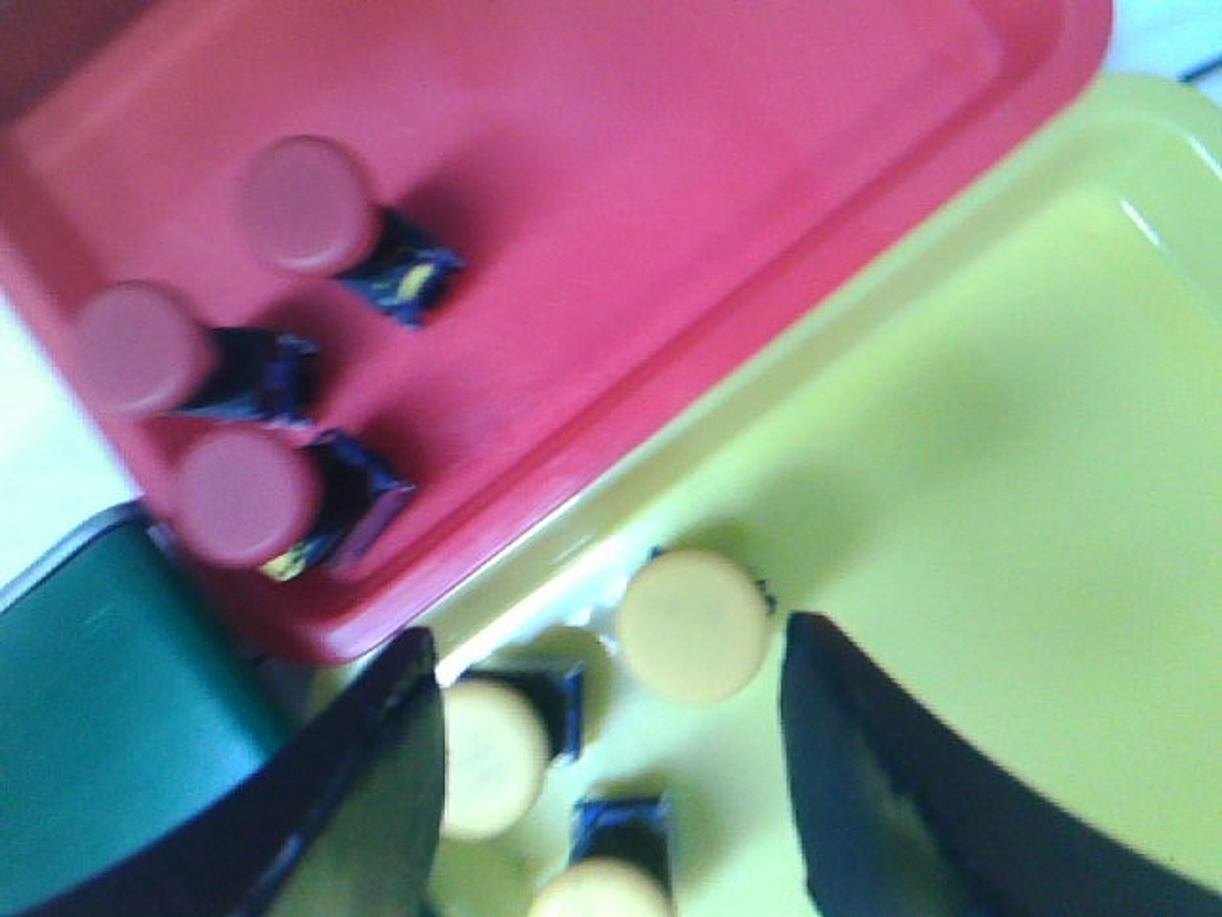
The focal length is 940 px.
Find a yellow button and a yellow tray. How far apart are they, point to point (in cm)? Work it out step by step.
Yellow button: pixel (694, 610), depth ≈ 22.9 cm
Yellow tray: pixel (965, 467), depth ≈ 29.3 cm
Gap in the image plane ≈ 9.6 cm
Depth gap = 29.3 − 22.9 = 6.4 cm
Total distance = √(gap in the image plane² + depth gap²) = √(9.6² + 6.4²) = 11.5 cm
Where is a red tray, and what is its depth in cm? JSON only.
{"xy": [655, 180], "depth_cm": 31.1}
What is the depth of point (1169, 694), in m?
0.282
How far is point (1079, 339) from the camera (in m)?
0.291
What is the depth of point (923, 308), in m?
0.297
